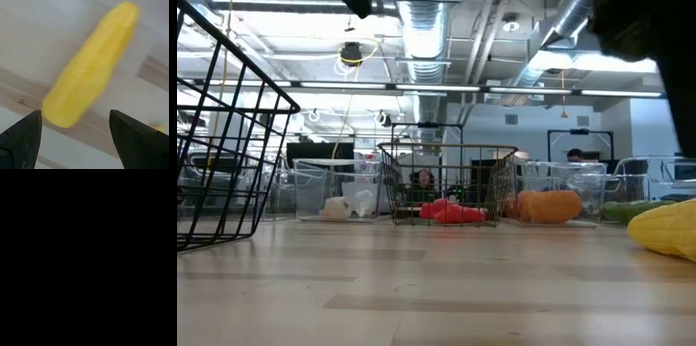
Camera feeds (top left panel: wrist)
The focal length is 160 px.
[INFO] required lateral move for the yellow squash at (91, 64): right
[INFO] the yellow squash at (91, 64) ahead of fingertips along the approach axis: 4cm
